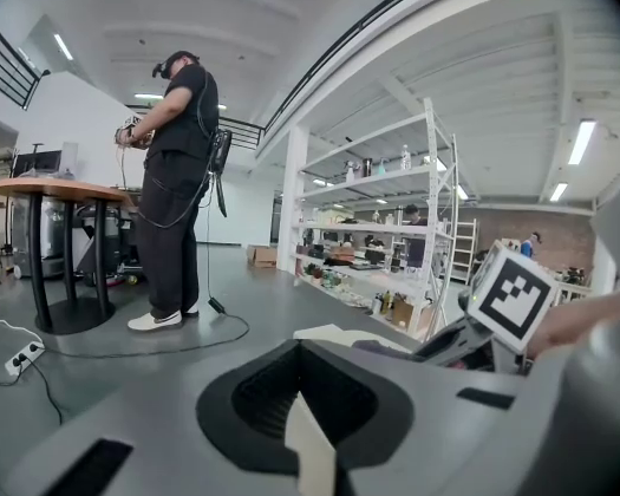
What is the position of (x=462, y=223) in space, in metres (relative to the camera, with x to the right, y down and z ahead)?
(4.756, -0.763, 4.672)

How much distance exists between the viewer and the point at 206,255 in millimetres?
3165

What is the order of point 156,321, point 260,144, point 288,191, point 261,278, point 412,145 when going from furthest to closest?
point 260,144 → point 288,191 → point 261,278 → point 412,145 → point 156,321

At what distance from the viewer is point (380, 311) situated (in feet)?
5.62

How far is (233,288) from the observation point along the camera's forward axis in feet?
5.33

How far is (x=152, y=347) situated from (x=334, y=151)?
225.0 cm

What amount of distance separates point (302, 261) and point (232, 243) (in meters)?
3.48

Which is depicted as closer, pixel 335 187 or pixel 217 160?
pixel 217 160

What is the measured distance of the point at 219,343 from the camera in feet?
2.60

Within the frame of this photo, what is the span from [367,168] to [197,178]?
4.523 feet

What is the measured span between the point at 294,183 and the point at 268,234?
3659 millimetres

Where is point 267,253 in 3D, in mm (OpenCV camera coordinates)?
(-669, 84, 2752)

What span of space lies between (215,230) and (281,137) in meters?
3.55

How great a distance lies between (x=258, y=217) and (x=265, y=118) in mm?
3525

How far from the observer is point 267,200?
5835mm

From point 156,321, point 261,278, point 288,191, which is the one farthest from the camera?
point 288,191

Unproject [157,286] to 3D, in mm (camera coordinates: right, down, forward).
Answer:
(-756, 192, 701)

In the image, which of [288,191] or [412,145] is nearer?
[412,145]

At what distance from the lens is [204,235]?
492.8 centimetres

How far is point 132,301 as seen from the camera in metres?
0.93

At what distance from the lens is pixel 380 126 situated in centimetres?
266.2

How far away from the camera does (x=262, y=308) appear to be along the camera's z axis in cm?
129.7
